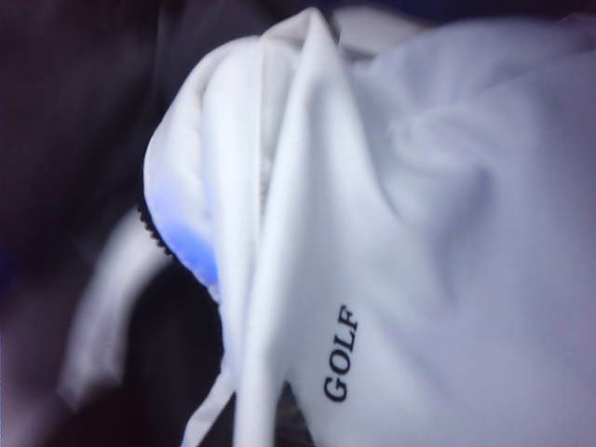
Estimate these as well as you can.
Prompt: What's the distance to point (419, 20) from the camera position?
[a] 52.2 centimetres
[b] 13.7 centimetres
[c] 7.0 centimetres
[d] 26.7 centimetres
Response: [a] 52.2 centimetres

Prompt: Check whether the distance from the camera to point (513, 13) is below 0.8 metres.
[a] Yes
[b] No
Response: [a] Yes

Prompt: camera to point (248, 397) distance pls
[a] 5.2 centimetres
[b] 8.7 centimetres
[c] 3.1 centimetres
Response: [b] 8.7 centimetres

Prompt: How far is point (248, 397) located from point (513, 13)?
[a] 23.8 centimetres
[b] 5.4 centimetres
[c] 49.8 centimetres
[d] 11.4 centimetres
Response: [c] 49.8 centimetres

